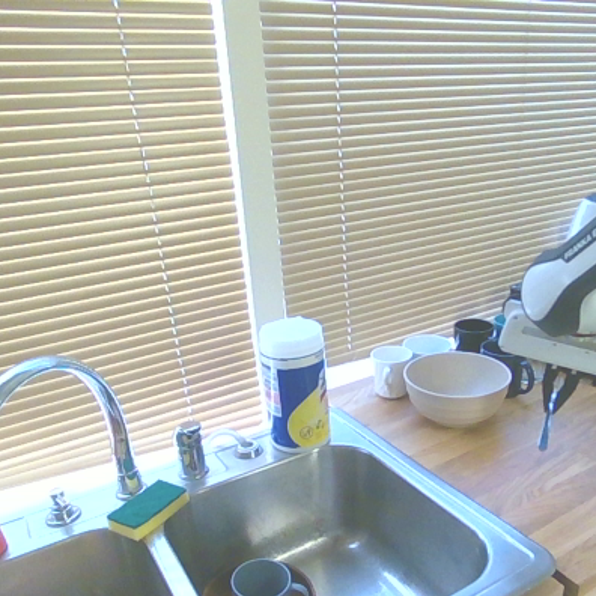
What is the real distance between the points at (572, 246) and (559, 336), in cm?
11.1
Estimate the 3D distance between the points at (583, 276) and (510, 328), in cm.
26.7
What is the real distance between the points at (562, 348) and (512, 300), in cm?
9.7
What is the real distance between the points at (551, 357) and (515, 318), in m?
0.079
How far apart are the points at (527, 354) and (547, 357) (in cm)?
2.7
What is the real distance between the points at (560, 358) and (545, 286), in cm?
23.5
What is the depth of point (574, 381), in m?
0.872
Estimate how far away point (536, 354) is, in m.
0.867
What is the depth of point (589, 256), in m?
0.590
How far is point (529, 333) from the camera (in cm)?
85.7
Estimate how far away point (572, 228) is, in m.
0.740
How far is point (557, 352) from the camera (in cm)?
85.0
